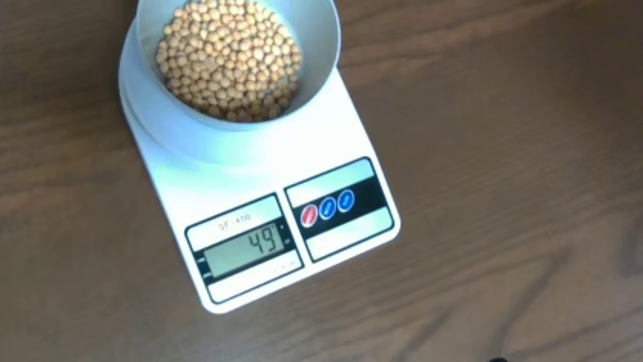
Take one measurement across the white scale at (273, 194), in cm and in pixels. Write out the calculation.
True size ≈ 15.0 cm
Edge pixels: (153, 180), (350, 102)
Size in pixels = √((350 − 153)² + (180 − 102)²) = 212 px
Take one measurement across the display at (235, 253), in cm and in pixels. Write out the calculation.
True size ≈ 5.2 cm
Edge pixels: (209, 264), (280, 235)
Size in pixels = √((280 − 209)² + (264 − 235)²) = 77 px
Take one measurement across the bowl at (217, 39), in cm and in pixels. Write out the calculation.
True size ≈ 11.8 cm
Edge pixels: (138, 39), (339, 39)
Size in pixels = 339 − 138 = 201 px
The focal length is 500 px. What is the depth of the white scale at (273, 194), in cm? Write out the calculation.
Distance from the camera = focal length × true size ÷ size in pixels = 500 × 15.0 ÷ 212 = 35.4 cm
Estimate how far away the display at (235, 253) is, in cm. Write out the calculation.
Distance from the camera = focal length × true size ÷ size in pixels = 500 × 5.2 ÷ 77 = 33.8 cm
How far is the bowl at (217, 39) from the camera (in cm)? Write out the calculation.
Distance from the camera = focal length × true size ÷ size in pixels = 500 × 11.8 ÷ 201 = 29.4 cm
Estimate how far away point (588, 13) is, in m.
0.430
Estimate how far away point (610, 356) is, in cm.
38.5
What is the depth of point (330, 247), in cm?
34.7
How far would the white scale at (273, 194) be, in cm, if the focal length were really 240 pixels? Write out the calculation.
Distance from the camera = focal length × true size ÷ size in pixels = 240 × 15.0 ÷ 212 = 17.0 cm
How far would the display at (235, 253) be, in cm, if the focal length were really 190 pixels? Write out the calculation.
Distance from the camera = focal length × true size ÷ size in pixels = 190 × 5.2 ÷ 77 = 12.8 cm
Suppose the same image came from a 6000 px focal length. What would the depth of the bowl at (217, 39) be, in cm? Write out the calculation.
Distance from the camera = focal length × true size ÷ size in pixels = 6000 × 11.8 ÷ 201 = 352.2 cm
